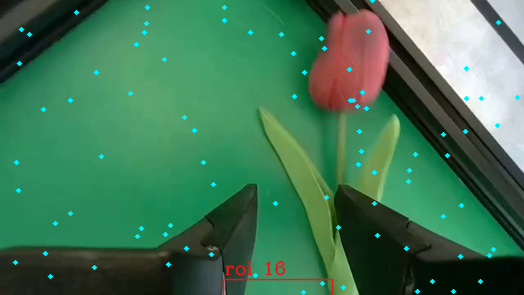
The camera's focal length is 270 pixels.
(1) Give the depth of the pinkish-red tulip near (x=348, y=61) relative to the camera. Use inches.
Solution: 4.7
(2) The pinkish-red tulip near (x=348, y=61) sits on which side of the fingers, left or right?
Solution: right
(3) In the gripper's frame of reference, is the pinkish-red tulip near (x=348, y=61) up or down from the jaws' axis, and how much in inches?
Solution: up by 2.0
